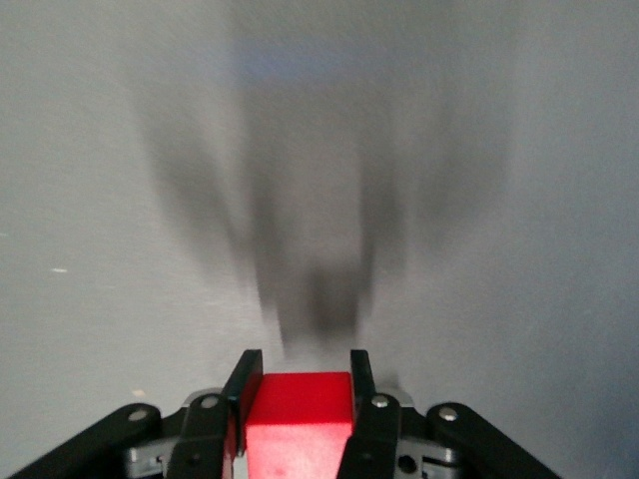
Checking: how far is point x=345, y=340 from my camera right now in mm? 182 millimeters, roughly.
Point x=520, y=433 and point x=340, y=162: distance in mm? About 183 millimeters apart.
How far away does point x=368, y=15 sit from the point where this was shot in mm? I'd say 133 millimeters.
